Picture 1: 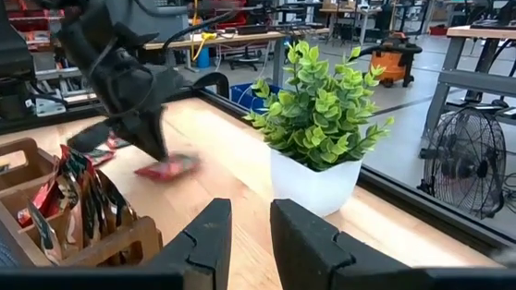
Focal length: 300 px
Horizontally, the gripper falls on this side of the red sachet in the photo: right
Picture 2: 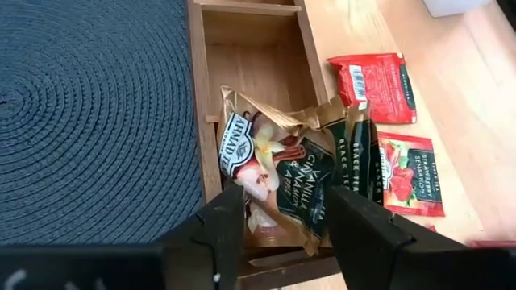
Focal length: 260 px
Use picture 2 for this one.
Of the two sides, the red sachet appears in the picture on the right.
